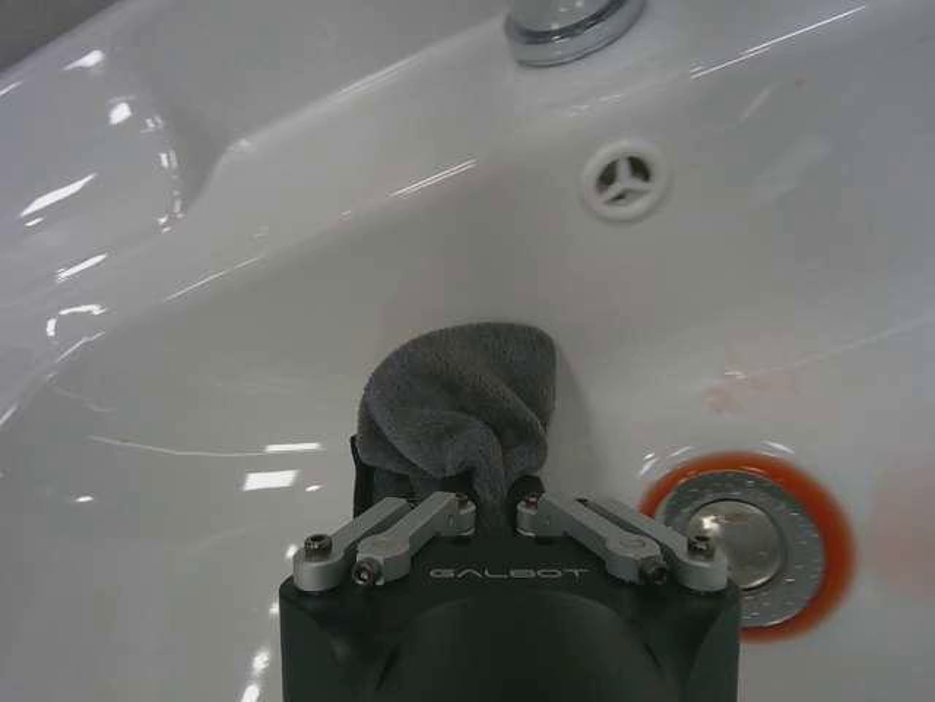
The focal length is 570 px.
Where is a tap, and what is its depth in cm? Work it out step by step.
Position in the image: (550, 32)
Opposite edges: (506, 32), (624, 32)
Span in pixels = 624 - 506 = 118 px
True span ≈ 4.5 cm
Depth = focal length · true span / span in pixels = 570 · 4.5 / 118 = 21.7 cm
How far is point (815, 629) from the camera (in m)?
0.214
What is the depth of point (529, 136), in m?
0.206
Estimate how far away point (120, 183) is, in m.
0.291
